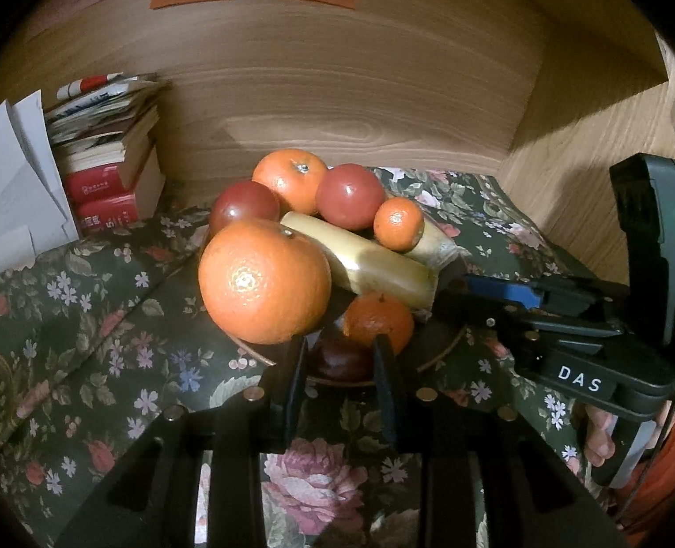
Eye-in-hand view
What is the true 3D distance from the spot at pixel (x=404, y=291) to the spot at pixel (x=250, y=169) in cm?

23.4

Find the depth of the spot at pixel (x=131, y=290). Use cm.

14.1

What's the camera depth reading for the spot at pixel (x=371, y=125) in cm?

28.9

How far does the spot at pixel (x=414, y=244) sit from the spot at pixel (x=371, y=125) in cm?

19.9

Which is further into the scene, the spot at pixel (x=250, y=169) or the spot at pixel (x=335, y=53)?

spot at pixel (x=250, y=169)

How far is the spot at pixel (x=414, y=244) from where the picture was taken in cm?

17.0

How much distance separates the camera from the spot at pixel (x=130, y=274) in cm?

14.4

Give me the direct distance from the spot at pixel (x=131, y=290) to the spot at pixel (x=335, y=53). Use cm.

28.1

